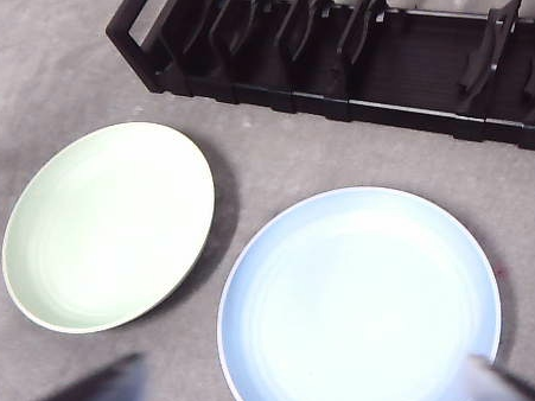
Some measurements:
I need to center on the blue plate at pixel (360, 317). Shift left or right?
Right

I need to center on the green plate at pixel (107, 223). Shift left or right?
Left

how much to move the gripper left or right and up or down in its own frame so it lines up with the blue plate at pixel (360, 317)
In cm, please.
Right 3.4cm, then down 11.0cm

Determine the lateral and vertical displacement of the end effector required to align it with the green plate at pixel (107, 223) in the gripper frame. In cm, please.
Left 19.0cm, then down 7.2cm

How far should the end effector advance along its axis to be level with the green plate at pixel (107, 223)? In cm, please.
About 35.7cm

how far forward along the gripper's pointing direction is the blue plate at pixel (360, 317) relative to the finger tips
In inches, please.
About 9.5in

